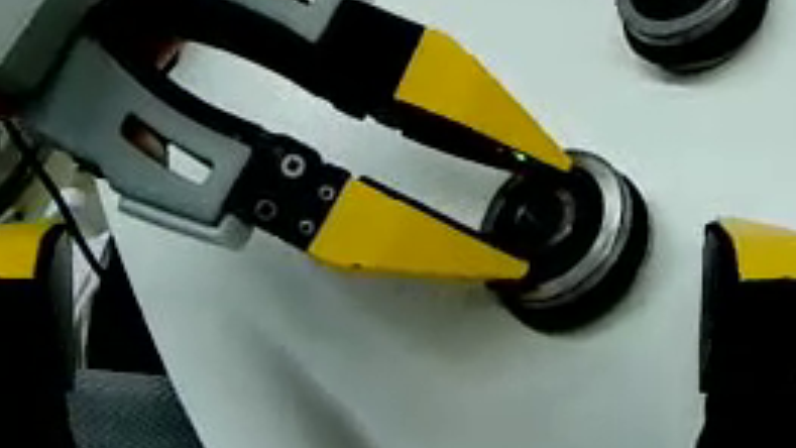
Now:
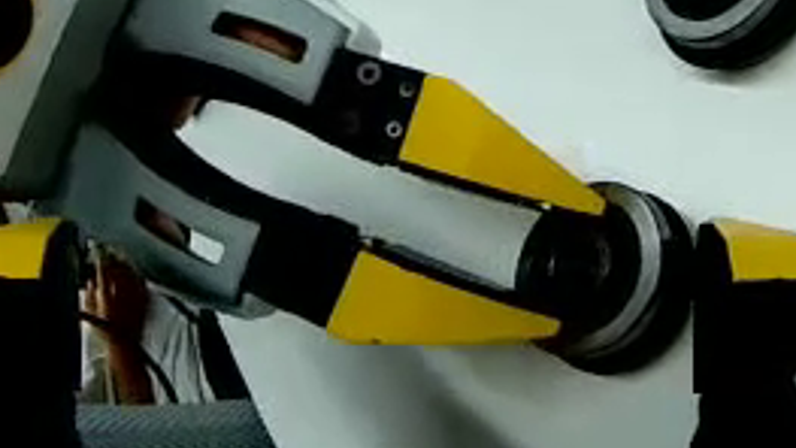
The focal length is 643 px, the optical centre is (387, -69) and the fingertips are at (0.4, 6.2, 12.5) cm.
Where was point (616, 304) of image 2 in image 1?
[570, 260]
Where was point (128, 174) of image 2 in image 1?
[120, 90]
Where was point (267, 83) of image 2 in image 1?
[275, 19]
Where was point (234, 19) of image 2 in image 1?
out of view
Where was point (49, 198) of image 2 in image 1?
[32, 103]
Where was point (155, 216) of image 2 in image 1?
[142, 133]
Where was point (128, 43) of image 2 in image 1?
out of view
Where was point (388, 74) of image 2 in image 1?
[391, 23]
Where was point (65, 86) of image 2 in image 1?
out of view
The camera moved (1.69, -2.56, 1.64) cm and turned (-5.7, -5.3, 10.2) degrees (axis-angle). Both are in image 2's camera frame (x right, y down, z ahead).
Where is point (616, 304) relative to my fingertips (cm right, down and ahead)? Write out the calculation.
Same point in image 1: (570, 260)
Lens distortion: too large to triangulate
Estimated depth ≈ 10.6 cm
Right of the camera ≈ 4.5 cm
Down from the camera ≈ 7.4 cm
From the fingertips = (right, down, depth) − fingertips = (4.5, 7.4, 10.6) − (0.4, 6.2, 12.5) = (4.1, 1.2, -1.9) cm
Is that point where the fingertips would close? maybe
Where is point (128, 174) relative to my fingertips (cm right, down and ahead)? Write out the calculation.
Same point in image 1: (120, 90)
Lens distortion: too large to triangulate
Estimated depth ≈ 14.0 cm
Right of the camera ≈ -6.3 cm
Down from the camera ≈ 5.9 cm
From the fingertips = (right, down, depth) − fingertips = (-6.3, 5.9, 14.0) − (0.4, 6.2, 12.5) = (-6.7, -0.3, 1.5) cm
Is that point where the fingertips would close? no
